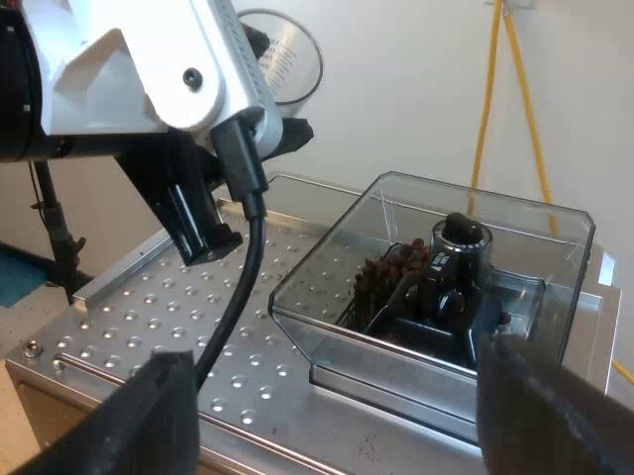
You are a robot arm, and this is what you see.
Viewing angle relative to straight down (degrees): 57 degrees
